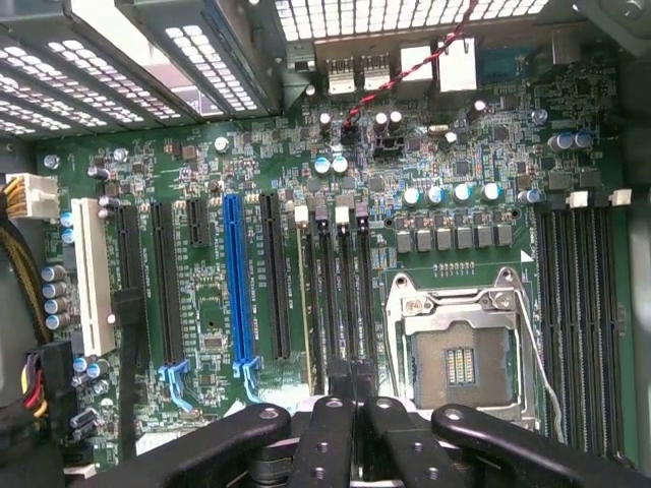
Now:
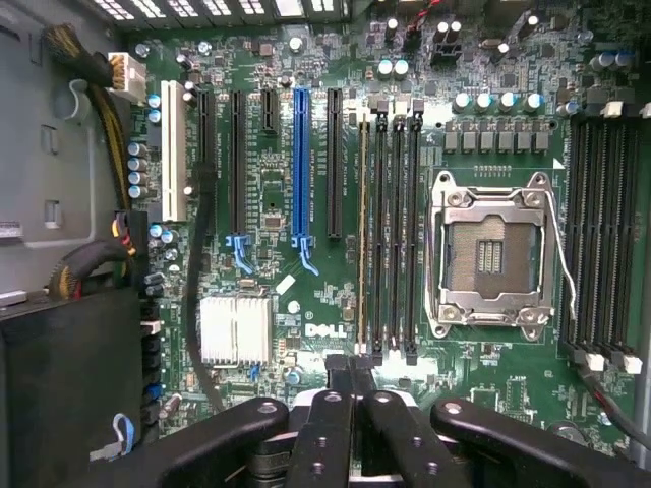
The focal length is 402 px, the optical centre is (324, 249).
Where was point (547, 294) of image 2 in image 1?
[529, 403]
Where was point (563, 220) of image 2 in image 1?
[538, 318]
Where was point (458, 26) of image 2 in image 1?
[398, 117]
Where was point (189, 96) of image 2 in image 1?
[105, 212]
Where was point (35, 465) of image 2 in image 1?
out of view
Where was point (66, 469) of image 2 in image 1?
out of view
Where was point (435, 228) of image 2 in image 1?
[396, 338]
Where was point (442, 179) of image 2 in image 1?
[399, 282]
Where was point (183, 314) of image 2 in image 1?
[120, 455]
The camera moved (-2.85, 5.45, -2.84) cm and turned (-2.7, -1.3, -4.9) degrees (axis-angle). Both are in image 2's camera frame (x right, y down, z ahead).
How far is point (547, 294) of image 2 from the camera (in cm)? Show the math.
In image 1: (529, 403)
Lens distortion: small
With the camera's turn undone = (529, 403) rotated by (2.7, 1.3, 4.9) degrees = (524, 400)
Disparity in y = 400 − 294 = 106 px
Pixels from centre = 400 − 249 = 151 px
Depth = (focal length × move down − pixels from centre × move ahead) ÷ disparity = (402 × 5.45 − 151 × (-2.84)) ÷ 106 = (2190.9 − (-428.84)) ÷ 106 = 2619.74 ÷ 106 = 24.7 cm
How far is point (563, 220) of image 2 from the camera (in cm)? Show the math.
In image 1: (538, 318)
Lens distortion: small
With the camera's turn undone = (538, 318) rotated by (2.7, 1.3, 4.9) degrees = (542, 318)
Disparity in y = 318 − 220 = 98 px
Pixels from centre = 318 − 249 = 69 px
Depth = (focal length × move down − pixels from centre × move ahead) ÷ disparity = (402 × 5.45 − 69 × (-2.84)) ÷ 98 = (2190.9 − (-195.96)) ÷ 98 = 2386.86 ÷ 98 = 24.4 cm
